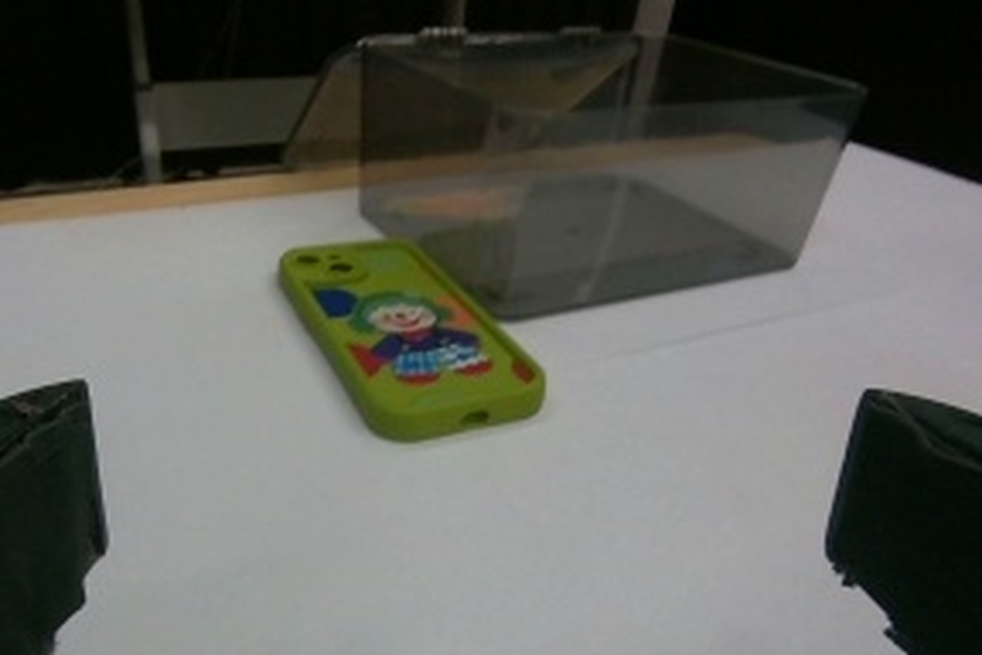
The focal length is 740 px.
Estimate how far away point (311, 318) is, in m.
0.330
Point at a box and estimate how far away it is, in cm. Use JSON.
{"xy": [598, 165], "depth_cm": 32.4}
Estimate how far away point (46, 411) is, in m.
0.081
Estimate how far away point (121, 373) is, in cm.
30.0
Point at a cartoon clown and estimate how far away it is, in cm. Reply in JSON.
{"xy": [427, 349], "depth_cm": 31.1}
